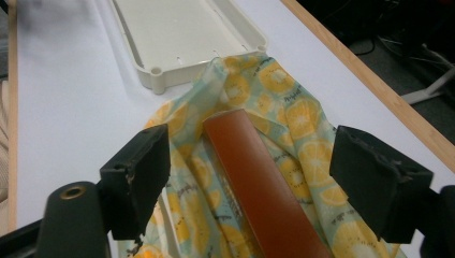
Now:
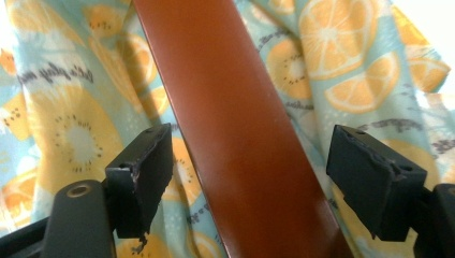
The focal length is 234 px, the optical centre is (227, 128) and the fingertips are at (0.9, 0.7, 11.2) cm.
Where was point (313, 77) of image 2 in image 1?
[311, 185]
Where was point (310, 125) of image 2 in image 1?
[312, 214]
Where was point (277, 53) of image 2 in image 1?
[284, 167]
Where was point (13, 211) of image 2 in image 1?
out of view
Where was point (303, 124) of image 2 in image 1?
[307, 213]
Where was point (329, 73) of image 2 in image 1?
[319, 184]
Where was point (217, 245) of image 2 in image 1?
out of view
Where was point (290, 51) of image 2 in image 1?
[291, 166]
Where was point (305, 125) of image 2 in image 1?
[308, 214]
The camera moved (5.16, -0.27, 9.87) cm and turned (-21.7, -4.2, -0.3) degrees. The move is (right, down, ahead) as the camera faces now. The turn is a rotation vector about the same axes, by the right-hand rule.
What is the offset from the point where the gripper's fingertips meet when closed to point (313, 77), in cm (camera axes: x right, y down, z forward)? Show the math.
In image 1: (311, 185)
Lens distortion: small
Without the rotation = (311, 185) rotated by (21.7, 4.2, 0.3) degrees = (329, 96)
Shift in y = 96 - 77 = 19 px
Pixels from centre = 96 - 128 = -32 px
Depth = (focal length · move down - pixels from centre · move ahead) / shift = (234 · (-0.27) - (-32) · 9.87) / 19 = (-63.18 - (-315.84)) / 19 = 252.66 / 19 = 13.3 cm
Right of the camera = (x - centre x) · depth / focal length = (313 - 227) · 13.3 / 234 = 4.9 cm
Down from the camera = (y - centre y) · depth / focal length = (77 - 128) · 13.3 / 234 = -2.9 cm
From the fingertips = (right, down, depth) - fingertips = (4.9, -2.9, 13.3) - (0.9, 0.7, 11.2) = (4.0, -3.6, 2.1) cm
Would the fingertips close on that exact spot? no
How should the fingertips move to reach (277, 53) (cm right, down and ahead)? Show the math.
In image 1: (284, 167)
Lens distortion: small
Without the rotation = (284, 167) rotated by (21.7, 4.2, 0.3) degrees = (303, 77)
Shift in x = 303 - 277 = 26 px
Pixels from centre = 303 - 227 = 76 px
Depth = (focal length · move right - pixels from centre · move ahead) / shift = (234 · 5.16 - 76 · 9.87) / 26 = (1207.44 - 750.12) / 26 = 457.32 / 26 = 17.6 cm
Right of the camera = (x - centre x) · depth / focal length = (277 - 227) · 17.6 / 234 = 3.8 cm
Down from the camera = (y - centre y) · depth / focal length = (53 - 128) · 17.6 / 234 = -5.6 cm
From the fingertips = (right, down, depth) - fingertips = (3.8, -5.6, 17.6) - (0.9, 0.7, 11.2) = (2.9, -6.3, 6.4) cm
Would the fingertips close on that exact spot? no
